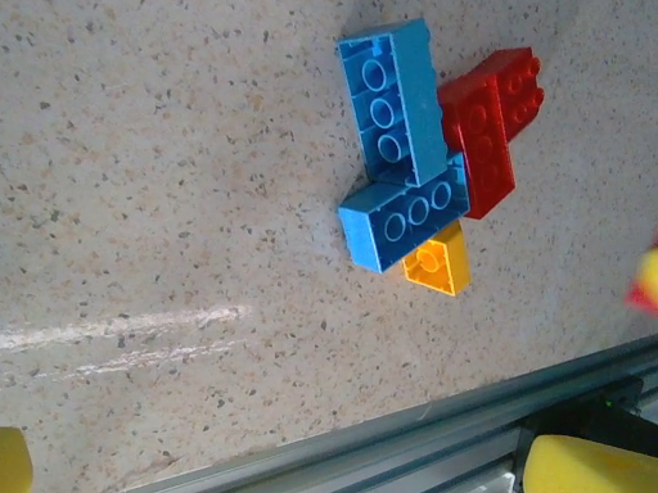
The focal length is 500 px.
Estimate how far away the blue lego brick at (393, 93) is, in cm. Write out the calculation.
Real size ≈ 6.5 cm
Edge pixels: (381, 27), (411, 185)
Size in the image = √((411 − 381)² + (185 − 27)²) = 161 px
Depth = focal length × real size / size in the image = 500 × 6.5 / 161 = 20.2 cm
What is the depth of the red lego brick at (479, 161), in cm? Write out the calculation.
Real size ≈ 6.8 cm
Edge pixels: (464, 76), (489, 211)
Size in the image = √((489 − 464)² + (211 − 76)²) = 137 px
Depth = focal length × real size / size in the image = 500 × 6.8 / 137 = 24.8 cm
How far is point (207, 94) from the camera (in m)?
0.184
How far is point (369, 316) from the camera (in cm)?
26.3
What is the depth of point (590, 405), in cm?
43.5
